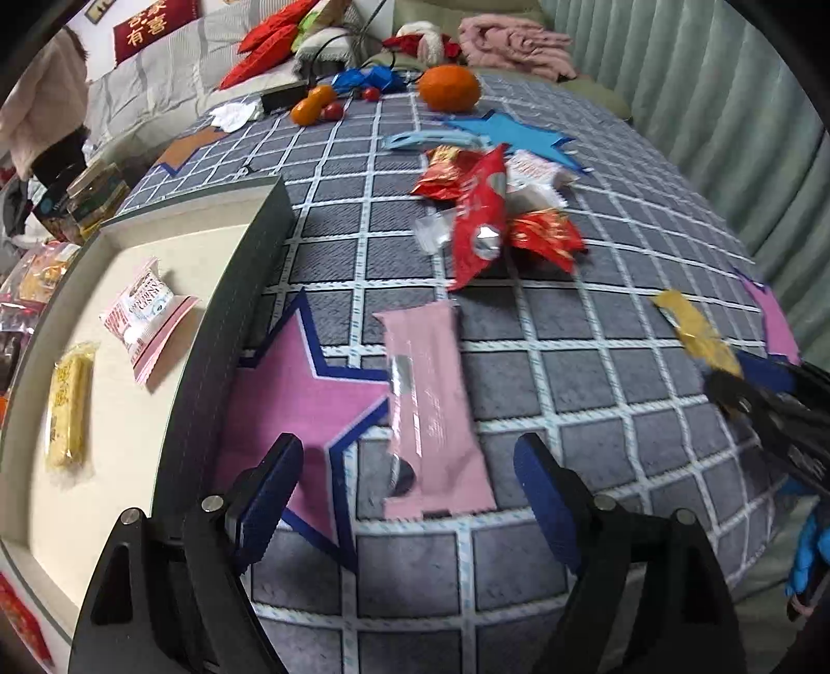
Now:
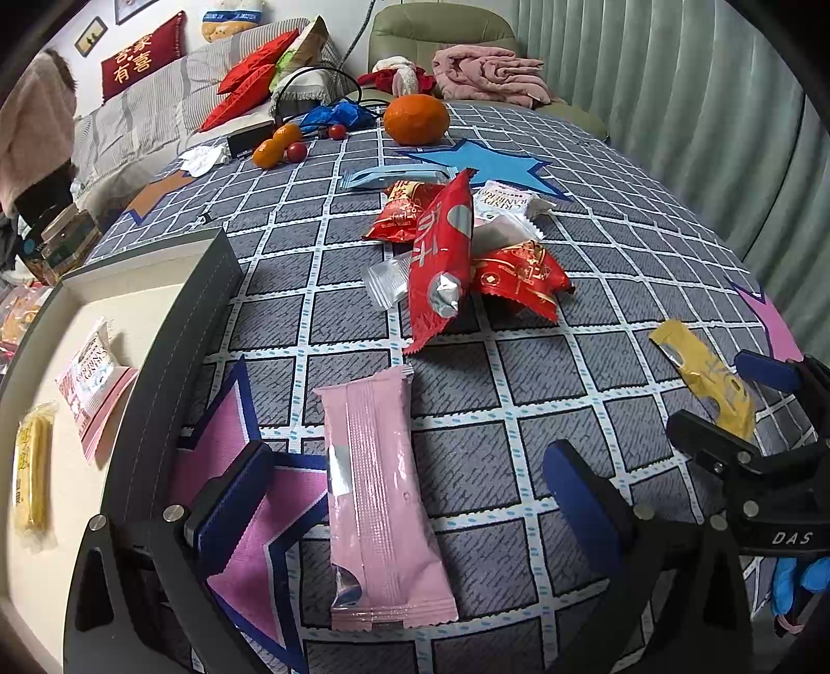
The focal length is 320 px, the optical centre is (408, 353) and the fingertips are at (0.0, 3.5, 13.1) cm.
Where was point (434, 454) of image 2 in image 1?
[473, 372]
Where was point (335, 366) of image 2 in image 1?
[389, 298]
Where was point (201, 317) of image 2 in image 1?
[263, 253]
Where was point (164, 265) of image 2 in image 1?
[215, 209]
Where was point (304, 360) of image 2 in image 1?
[361, 292]
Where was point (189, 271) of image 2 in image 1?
[253, 212]
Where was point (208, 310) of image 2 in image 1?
[268, 248]
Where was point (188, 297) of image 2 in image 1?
[252, 236]
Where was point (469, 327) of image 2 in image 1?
[500, 274]
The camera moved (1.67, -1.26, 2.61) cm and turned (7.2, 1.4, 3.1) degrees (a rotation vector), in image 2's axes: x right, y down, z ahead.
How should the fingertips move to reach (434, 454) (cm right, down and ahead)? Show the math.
Same point in image 1: (473, 372)
Lens distortion: too large to triangulate
Depth by eye ≈ 11.1 cm
Right of the camera = (x - centre x) · depth / focal length = (434 - 408) · 11.1 / 320 = 0.9 cm
Down from the camera = (y - centre y) · depth / focal length = (454 - 353) · 11.1 / 320 = 3.5 cm
From the fingertips = (right, down, depth) - fingertips = (0.9, 3.5, 11.1) - (0.0, 3.5, 13.1) = (0.9, 0.0, -2.0) cm
Is that point where the fingertips would close? yes
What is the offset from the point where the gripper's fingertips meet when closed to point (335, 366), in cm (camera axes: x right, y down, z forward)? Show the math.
Same point in image 1: (389, 298)
Lens distortion: small
Corrected for the turn = (389, 298) rotated by (-7.2, -1.4, -3.1) degrees = (380, 340)
Shift in x = 380 - 335 = 45 px
Pixels from centre = 380 - 408 = -28 px
Depth = (focal length · move right - pixels from centre · move ahead) / shift = (320 · 1.67 - (-28) · 2.61) / 45 = (534.4 - (-73.08)) / 45 = 607.48 / 45 = 13.5 cm
Right of the camera = (x - centre x) · depth / focal length = (335 - 408) · 13.5 / 320 = -3.1 cm
Down from the camera = (y - centre y) · depth / focal length = (366 - 353) · 13.5 / 320 = 0.5 cm
From the fingertips = (right, down, depth) - fingertips = (-3.1, 0.5, 13.5) - (0.0, 3.5, 13.1) = (-3.1, -3.0, 0.4) cm
Is that point where the fingertips would close? no
